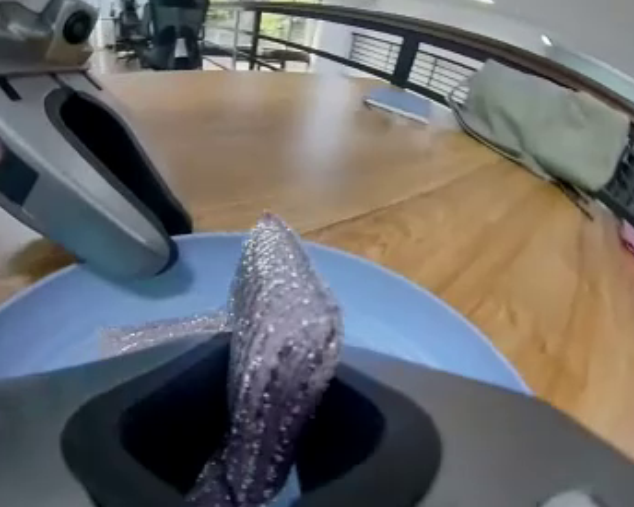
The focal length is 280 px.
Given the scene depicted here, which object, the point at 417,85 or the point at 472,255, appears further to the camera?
the point at 417,85

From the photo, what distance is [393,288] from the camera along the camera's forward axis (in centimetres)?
15.8

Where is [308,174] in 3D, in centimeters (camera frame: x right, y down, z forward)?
(-0.7, -7.6, 26.2)

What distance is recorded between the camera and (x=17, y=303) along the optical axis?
74 millimetres

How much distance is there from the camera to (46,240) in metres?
0.125

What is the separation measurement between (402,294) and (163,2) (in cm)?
241.2

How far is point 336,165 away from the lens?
290 mm

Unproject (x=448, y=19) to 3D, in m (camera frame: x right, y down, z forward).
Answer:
(2.874, -4.381, 4.228)

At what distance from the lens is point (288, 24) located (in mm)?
4693

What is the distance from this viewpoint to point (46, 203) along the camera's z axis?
6.6cm

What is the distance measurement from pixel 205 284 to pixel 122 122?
0.095 meters

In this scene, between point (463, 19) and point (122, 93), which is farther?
point (463, 19)

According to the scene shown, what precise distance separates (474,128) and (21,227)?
729 millimetres

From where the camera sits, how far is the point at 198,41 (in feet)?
5.687

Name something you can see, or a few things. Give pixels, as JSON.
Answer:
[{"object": "silver mesh scrubber", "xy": [277, 316]}]

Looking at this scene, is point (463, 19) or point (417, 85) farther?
point (463, 19)

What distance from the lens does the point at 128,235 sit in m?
0.086

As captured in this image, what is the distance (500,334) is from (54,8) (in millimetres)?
311
